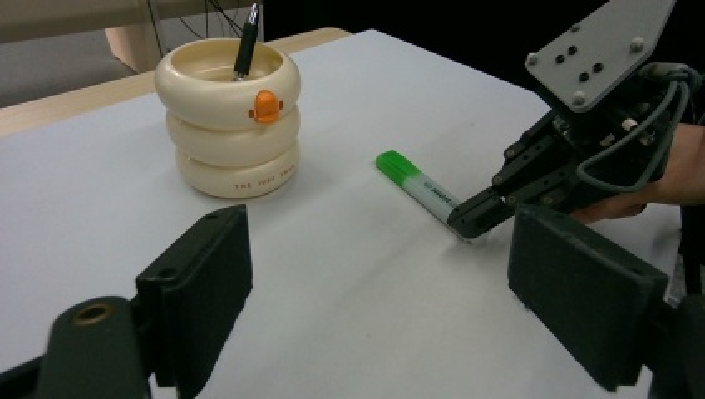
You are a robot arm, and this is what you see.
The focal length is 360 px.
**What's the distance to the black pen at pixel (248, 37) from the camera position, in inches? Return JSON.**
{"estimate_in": 10.3}

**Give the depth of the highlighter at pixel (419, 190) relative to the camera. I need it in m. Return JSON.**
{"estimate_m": 0.306}

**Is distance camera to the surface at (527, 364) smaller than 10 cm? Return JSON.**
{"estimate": false}

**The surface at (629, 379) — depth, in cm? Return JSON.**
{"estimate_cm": 6.7}

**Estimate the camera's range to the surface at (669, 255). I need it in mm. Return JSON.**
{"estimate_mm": 301}

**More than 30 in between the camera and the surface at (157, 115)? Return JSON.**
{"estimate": false}

